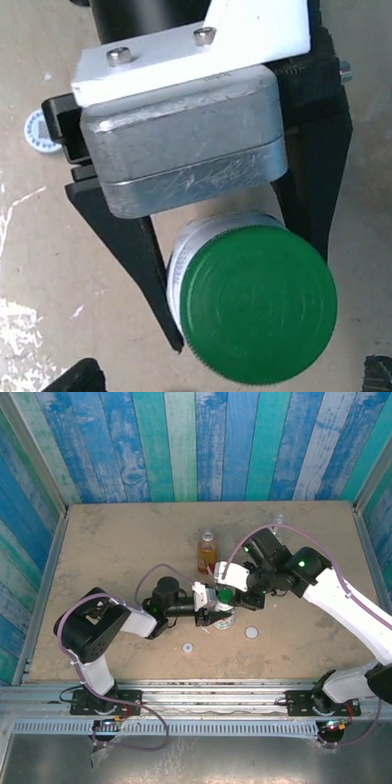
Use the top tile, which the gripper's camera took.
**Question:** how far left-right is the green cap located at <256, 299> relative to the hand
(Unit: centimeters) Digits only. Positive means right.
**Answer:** 0.5

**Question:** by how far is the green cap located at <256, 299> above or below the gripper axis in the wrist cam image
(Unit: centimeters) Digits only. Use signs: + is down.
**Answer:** -0.6

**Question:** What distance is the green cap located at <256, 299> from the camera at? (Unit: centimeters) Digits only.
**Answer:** 10.9

